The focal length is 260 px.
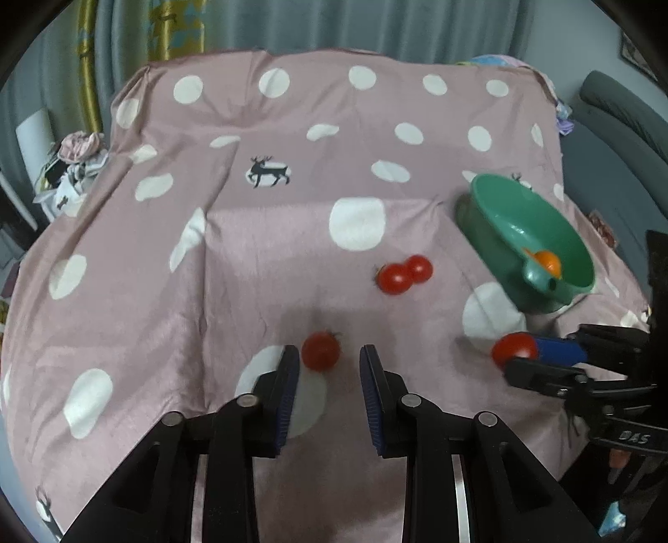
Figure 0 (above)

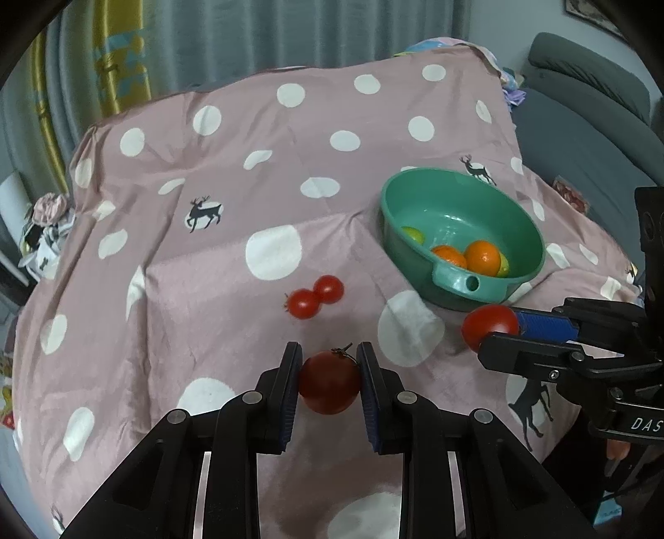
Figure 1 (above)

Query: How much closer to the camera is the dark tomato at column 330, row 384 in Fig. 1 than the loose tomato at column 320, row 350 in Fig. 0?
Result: 7.6 centimeters.
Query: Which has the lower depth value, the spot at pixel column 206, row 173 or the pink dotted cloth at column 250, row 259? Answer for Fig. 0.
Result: The pink dotted cloth at column 250, row 259.
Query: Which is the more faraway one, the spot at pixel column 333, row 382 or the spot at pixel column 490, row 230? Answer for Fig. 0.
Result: The spot at pixel column 490, row 230.
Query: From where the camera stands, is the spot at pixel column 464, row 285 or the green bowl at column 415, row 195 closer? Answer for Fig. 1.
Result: The spot at pixel column 464, row 285.
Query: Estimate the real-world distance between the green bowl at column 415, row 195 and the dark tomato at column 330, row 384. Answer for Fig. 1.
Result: Approx. 30.1 centimeters.
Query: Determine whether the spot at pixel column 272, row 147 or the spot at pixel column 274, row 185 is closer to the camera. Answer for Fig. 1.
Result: The spot at pixel column 274, row 185.
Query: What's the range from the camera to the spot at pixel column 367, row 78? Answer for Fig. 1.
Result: Approx. 49.6 centimeters.
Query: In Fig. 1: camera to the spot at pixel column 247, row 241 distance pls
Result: Approx. 28.2 centimeters.
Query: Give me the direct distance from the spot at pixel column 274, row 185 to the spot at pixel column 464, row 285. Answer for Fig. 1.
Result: Approx. 35.2 centimeters.
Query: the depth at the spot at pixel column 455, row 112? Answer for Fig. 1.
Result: Approx. 48.3 centimeters.
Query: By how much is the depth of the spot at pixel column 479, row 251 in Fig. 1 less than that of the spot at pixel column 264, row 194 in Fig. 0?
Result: 7.1 centimeters.
